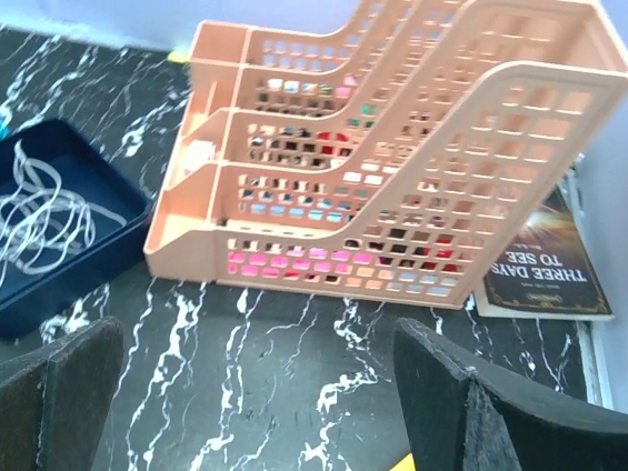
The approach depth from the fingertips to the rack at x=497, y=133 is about 18.4 cm.
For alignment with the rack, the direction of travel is right.
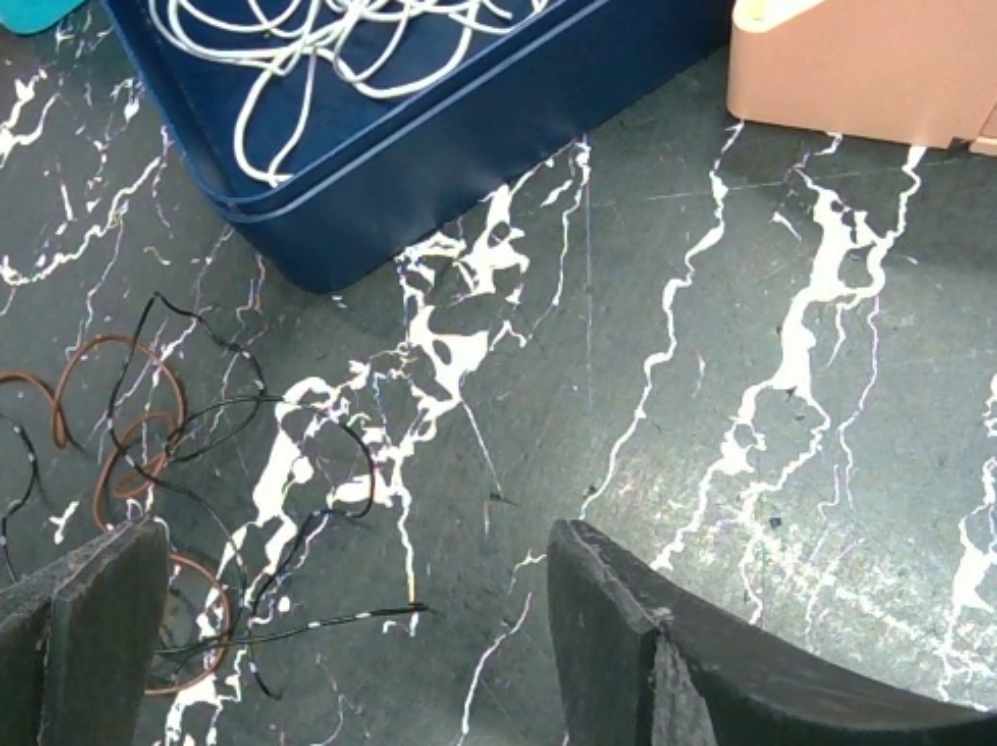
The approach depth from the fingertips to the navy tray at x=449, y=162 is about 15.2 cm.
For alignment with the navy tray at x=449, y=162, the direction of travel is right.
